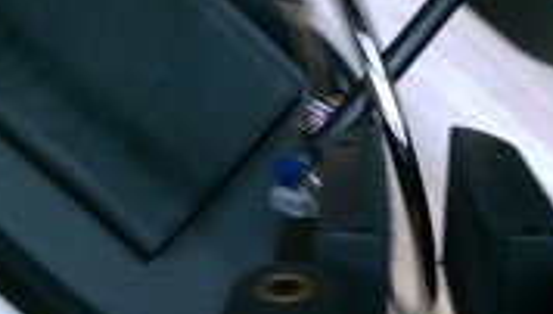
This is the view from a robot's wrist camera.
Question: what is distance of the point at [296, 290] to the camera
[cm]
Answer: around 7.5 cm

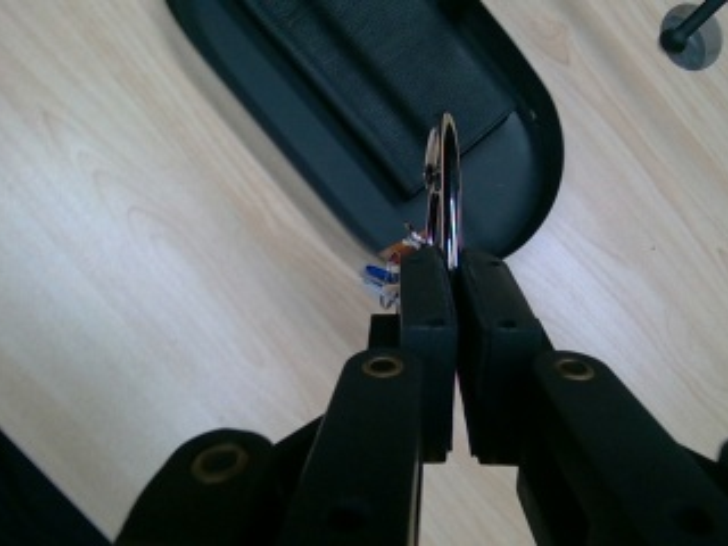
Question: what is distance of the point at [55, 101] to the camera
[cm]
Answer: around 31.4 cm

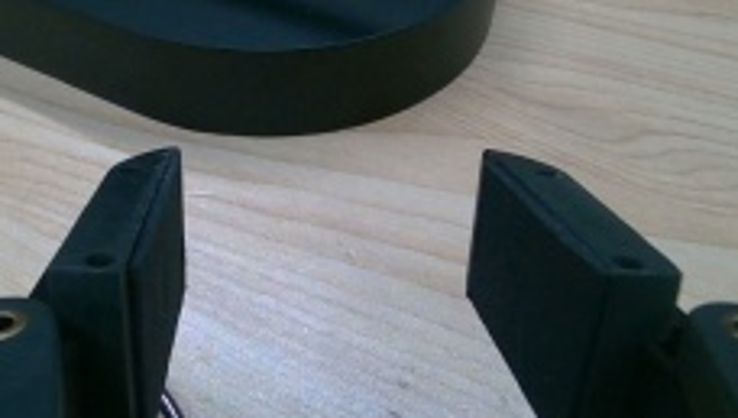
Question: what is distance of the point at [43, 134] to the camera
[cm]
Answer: around 18.7 cm

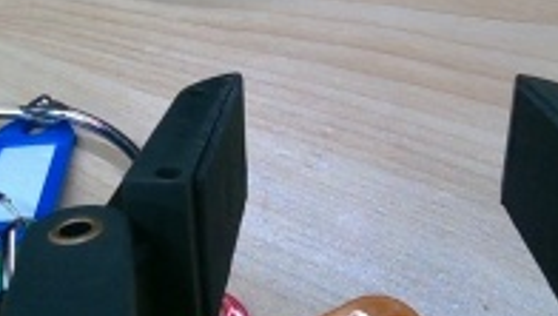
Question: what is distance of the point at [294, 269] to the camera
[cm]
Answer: around 14.3 cm

